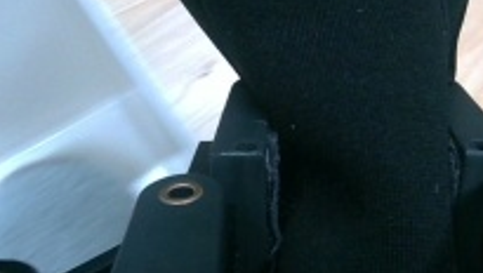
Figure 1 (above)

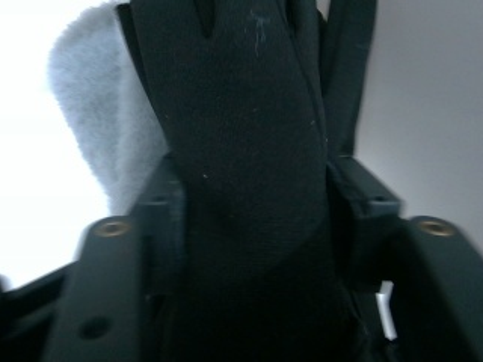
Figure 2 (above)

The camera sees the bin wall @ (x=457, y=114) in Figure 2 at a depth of 0.224 m.
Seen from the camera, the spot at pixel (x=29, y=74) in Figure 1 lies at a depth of 0.269 m.
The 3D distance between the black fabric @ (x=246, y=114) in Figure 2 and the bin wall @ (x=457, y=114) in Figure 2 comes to 0.201 m.
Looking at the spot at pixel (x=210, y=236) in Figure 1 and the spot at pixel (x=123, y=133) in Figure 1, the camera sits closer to the spot at pixel (x=210, y=236) in Figure 1.
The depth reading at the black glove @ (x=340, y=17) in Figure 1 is 0.082 m.
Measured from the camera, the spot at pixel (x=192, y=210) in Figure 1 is 0.074 m away.
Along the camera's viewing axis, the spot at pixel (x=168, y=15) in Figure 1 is 0.366 m out.
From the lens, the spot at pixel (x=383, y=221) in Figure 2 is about 0.079 m away.
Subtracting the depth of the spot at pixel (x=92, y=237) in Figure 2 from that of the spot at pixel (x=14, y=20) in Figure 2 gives 0.090 m.
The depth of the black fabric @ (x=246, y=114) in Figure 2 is 0.088 m.
